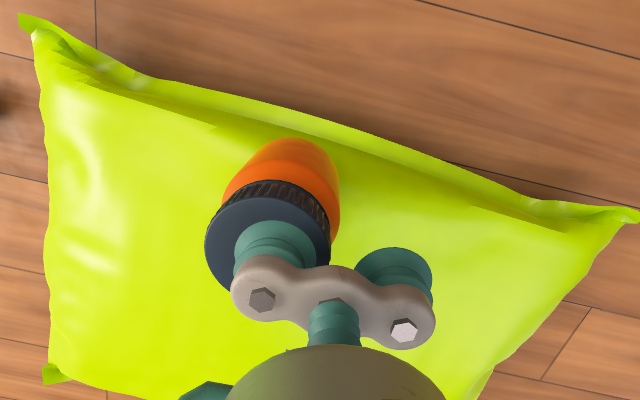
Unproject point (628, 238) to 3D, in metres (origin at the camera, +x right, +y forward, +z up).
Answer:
(0.315, 0.332, -0.039)

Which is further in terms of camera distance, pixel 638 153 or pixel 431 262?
pixel 638 153

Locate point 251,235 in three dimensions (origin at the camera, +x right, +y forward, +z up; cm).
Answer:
(-2.6, 12.4, -1.4)

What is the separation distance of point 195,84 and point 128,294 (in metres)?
0.193

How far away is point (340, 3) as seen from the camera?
0.265 m

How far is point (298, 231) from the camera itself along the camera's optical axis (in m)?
0.124

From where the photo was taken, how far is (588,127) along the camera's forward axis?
0.293m

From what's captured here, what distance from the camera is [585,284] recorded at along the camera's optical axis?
35.5 cm

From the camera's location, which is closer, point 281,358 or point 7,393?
point 281,358

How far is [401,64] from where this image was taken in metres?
0.280

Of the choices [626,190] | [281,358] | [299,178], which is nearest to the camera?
[281,358]

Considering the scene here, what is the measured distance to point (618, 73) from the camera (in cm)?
27.5

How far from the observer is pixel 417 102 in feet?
0.955

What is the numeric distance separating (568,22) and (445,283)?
233 millimetres

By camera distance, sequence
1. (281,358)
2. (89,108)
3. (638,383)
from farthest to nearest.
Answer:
(638,383), (89,108), (281,358)

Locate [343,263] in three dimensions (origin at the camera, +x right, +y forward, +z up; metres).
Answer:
(0.019, 0.259, -0.051)

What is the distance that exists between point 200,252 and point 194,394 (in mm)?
200

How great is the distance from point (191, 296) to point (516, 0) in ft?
1.174

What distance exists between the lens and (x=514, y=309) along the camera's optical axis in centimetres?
27.6

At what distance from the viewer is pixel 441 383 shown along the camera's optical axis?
30.3cm

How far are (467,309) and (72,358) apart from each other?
39.4 cm

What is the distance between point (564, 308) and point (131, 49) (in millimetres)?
517

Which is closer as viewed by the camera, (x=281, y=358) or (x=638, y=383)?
(x=281, y=358)
